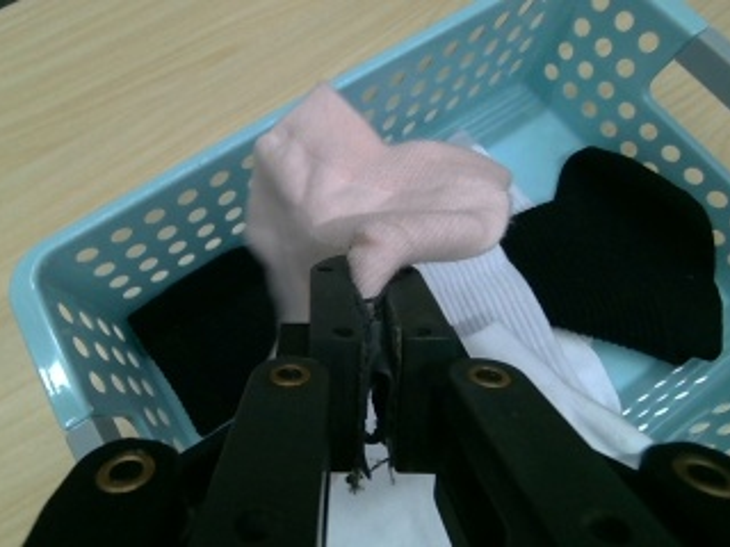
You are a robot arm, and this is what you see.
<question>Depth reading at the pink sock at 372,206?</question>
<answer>13 centimetres.</answer>
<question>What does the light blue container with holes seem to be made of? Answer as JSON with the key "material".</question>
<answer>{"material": "plastic"}</answer>
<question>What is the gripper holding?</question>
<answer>a pink sock</answer>
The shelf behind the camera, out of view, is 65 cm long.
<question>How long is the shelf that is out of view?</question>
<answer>65 cm</answer>
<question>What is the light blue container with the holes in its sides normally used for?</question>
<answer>It is normally used for storing or carrying household items such as laundry.</answer>
